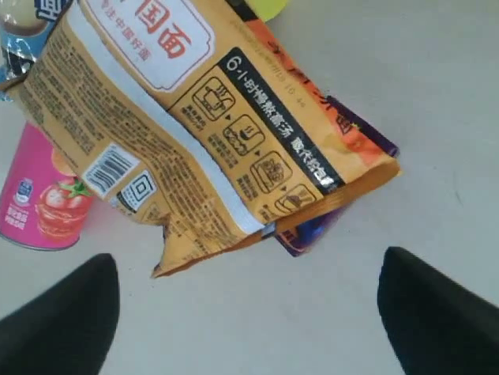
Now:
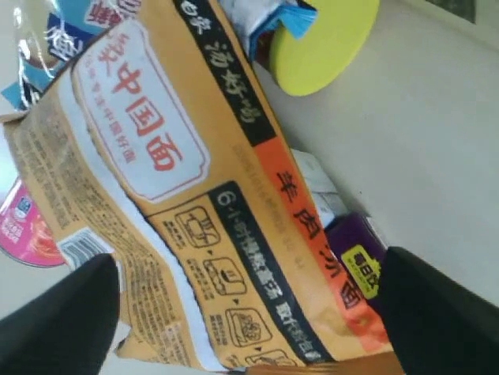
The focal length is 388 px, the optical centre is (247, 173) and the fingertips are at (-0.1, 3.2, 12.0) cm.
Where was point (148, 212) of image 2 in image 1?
[168, 103]
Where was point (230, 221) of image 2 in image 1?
[240, 81]
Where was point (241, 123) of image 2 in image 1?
[232, 6]
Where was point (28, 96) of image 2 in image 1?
[16, 71]
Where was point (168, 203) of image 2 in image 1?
[185, 85]
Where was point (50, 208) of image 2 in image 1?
[73, 139]
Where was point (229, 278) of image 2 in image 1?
[247, 135]
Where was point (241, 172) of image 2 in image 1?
[242, 39]
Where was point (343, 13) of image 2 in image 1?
out of view
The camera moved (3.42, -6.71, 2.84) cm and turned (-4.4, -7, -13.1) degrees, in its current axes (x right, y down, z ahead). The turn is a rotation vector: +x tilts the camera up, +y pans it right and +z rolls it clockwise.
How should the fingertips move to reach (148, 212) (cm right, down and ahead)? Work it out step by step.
Match in image 1: (168, 103)
Lens distortion: small
Without the rotation = (168, 103) rotated by (4.4, 7, 13.1) degrees = (236, 62)
Disparity in y = 62 - 212 = -150 px
Pixels from centre = 62 - 173 = -111 px
Depth = (focal length · move down - pixels from centre · move ahead) / disparity = (388 · (-6.71) - (-111) · 2.84) / (-150) = (-2603.48 - (-315.24)) / (-150) = -2288.24 / (-150) = 15.3 cm
Right of the camera = (x - centre x) · depth / focal length = (148 - 247) · 15.3 / 388 = -3.9 cm
Down from the camera = (y - centre y) · depth / focal length = (212 - 173) · 15.3 / 388 = 1.5 cm
From the fingertips = (right, down, depth) - fingertips = (-3.9, 1.5, 15.3) - (-0.1, 3.2, 12.0) = (-3.8, -1.7, 3.3) cm
Between the fingers? no
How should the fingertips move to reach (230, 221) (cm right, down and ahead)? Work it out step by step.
Match in image 1: (240, 81)
Lens distortion: small
Without the rotation = (240, 81) rotated by (4.4, 7, 13.1) degrees = (313, 54)
Disparity in y = 54 - 221 = -167 px
Pixels from centre = 54 - 173 = -119 px
Depth = (focal length · move down - pixels from centre · move ahead) / disparity = (388 · (-6.71) - (-119) · 2.84) / (-167) = (-2603.48 - (-337.96)) / (-167) = -2265.52 / (-167) = 13.6 cm
Right of the camera = (x - centre x) · depth / focal length = (230 - 247) · 13.6 / 388 = -0.6 cm
Down from the camera = (y - centre y) · depth / focal length = (221 - 173) · 13.6 / 388 = 1.7 cm
From the fingertips = (right, down, depth) - fingertips = (-0.6, 1.7, 13.6) - (-0.1, 3.2, 12.0) = (-0.5, -1.5, 1.6) cm
Between the fingers? no
